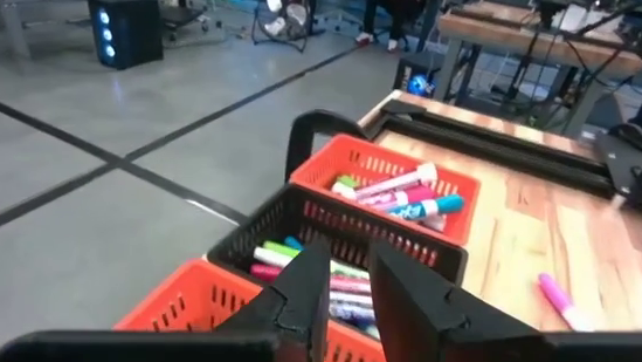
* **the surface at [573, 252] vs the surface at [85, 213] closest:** surface at [573, 252]
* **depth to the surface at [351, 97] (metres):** 3.08
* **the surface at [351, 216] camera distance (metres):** 0.31
